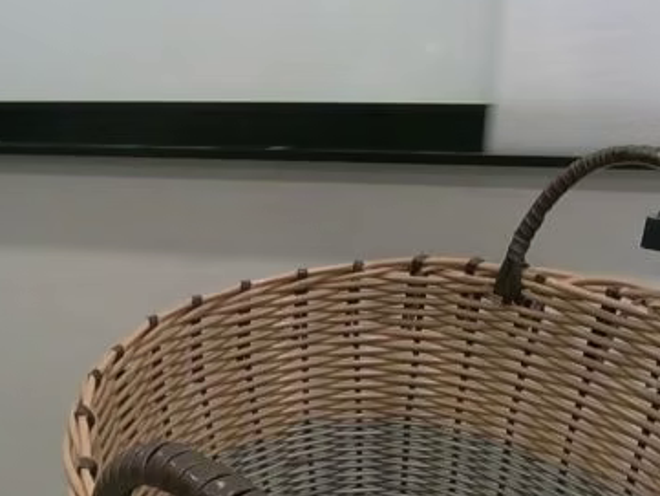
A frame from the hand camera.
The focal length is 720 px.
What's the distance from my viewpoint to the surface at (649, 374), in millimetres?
about 432 mm
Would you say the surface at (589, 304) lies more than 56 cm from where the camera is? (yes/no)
no
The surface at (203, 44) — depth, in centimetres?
about 73.2 cm
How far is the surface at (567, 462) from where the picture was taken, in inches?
about 18.0 in
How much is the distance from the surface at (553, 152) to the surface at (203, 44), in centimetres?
about 35.9 cm
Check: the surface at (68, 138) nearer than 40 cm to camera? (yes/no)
no
